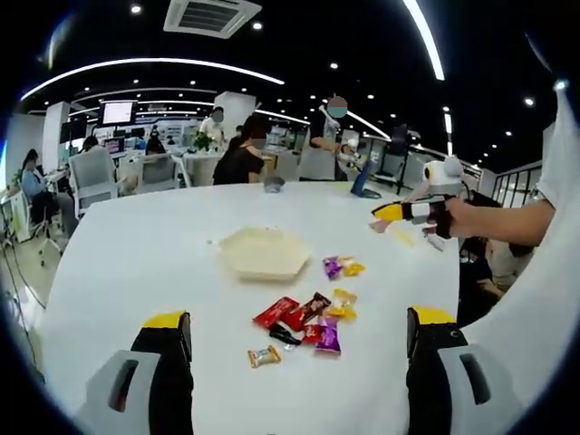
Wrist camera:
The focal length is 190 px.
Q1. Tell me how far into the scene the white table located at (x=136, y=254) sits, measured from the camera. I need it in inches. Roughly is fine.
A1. 14 inches

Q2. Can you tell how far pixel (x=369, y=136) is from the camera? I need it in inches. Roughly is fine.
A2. 206 inches

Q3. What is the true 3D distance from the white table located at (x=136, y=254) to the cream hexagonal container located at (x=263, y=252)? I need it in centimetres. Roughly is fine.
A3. 33 centimetres

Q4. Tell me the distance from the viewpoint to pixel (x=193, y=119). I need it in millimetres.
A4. 4783 millimetres

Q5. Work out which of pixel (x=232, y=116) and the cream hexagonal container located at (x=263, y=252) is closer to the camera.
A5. the cream hexagonal container located at (x=263, y=252)

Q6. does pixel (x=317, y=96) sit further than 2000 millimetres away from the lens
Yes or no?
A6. yes

